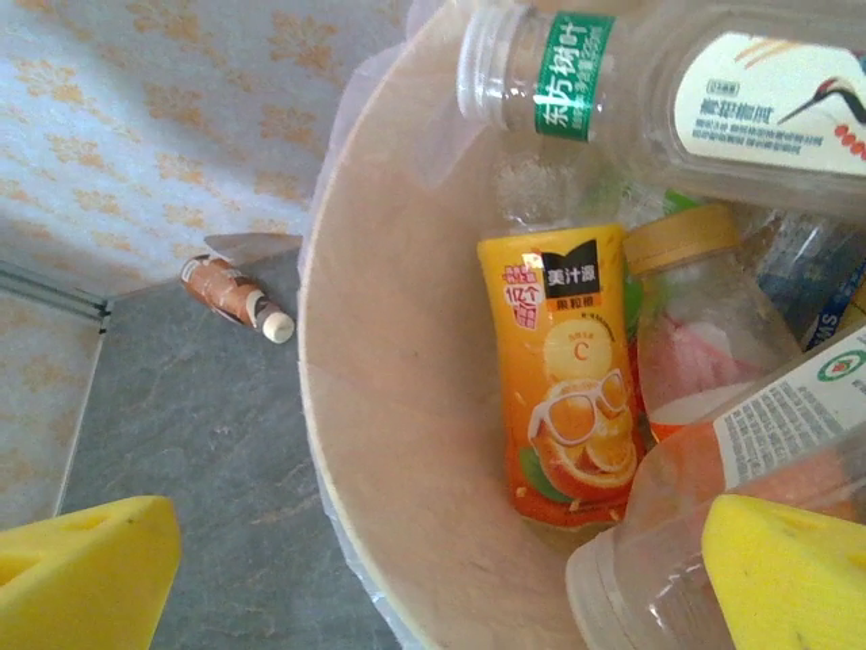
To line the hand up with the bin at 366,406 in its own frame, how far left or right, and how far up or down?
1.0 in to the left / 1.4 in down
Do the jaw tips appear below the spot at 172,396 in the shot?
Yes
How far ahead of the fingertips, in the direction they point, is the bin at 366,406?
Approx. 3.3 in
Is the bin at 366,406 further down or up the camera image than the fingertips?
Up
